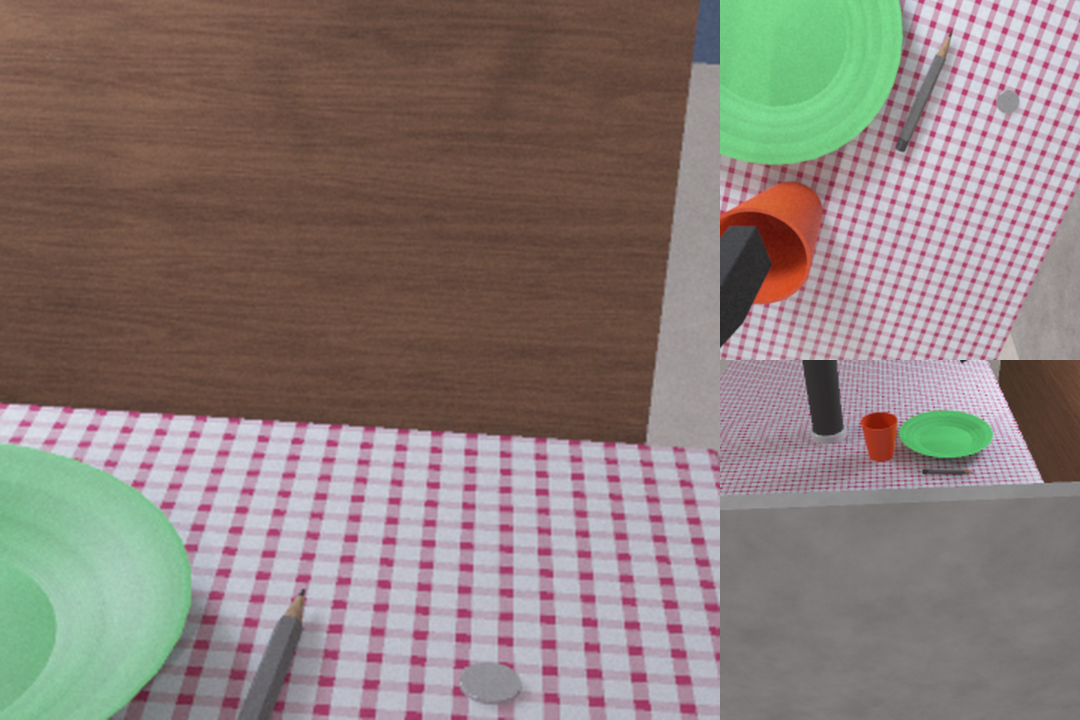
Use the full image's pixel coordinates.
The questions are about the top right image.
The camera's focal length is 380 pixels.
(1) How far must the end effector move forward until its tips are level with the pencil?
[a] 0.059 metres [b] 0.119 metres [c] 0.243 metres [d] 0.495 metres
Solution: [c]
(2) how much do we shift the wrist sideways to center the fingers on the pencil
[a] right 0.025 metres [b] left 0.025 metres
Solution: [b]
